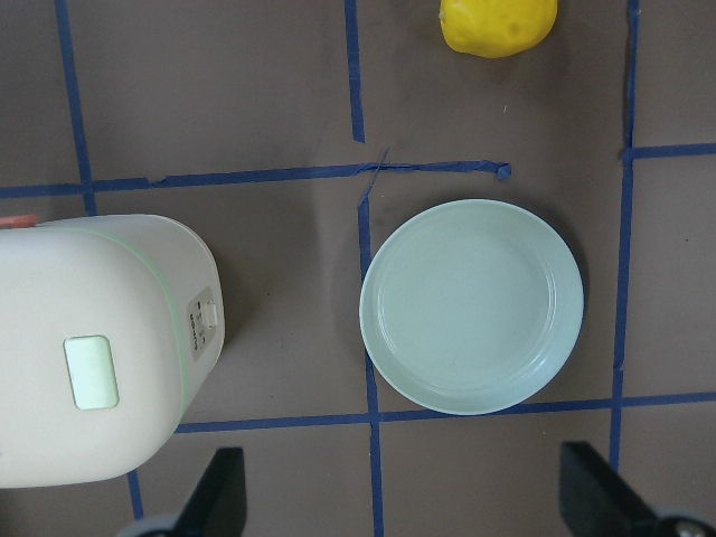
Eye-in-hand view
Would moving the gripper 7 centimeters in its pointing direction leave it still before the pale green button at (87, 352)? Yes.
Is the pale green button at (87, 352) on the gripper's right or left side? My answer: left.
